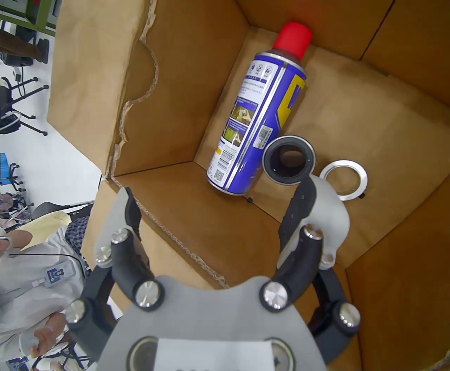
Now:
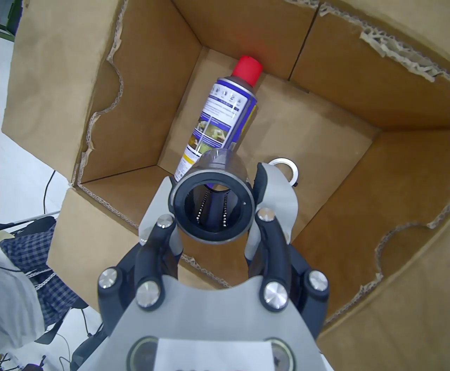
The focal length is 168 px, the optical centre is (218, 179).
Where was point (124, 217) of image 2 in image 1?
[152, 217]
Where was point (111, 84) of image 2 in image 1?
[145, 68]
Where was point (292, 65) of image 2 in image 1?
[371, 34]
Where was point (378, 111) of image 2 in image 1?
out of view
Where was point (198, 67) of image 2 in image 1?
[243, 51]
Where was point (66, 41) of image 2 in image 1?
[100, 23]
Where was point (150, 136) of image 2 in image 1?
[187, 130]
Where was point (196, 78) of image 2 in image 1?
[241, 64]
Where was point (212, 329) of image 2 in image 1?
on the gripper
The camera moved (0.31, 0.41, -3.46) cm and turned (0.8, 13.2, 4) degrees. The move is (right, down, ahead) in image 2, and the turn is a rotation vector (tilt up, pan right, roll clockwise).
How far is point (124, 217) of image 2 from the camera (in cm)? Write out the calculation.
Same point in image 1: (152, 217)
Lens distortion: small
With the camera's turn undone = (152, 217) rotated by (-0.8, -13.2, -4) degrees = (105, 231)
Parallax in x = 105 − 124 = -19 px
Pixels from centre = 105 − 218 = -113 px
Depth = (focal length × move right − pixels from centre × move ahead) ÷ parallax = (168 × 0.31 − (-113) × (-3.46)) ÷ (-19) = (52.08 − 390.98) ÷ (-19) = -338.9 ÷ (-19) = 17.8 cm
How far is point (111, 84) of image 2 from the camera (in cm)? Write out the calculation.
Same point in image 1: (145, 68)
Lens distortion: too large to triangulate
Depth ≈ 16.1 cm
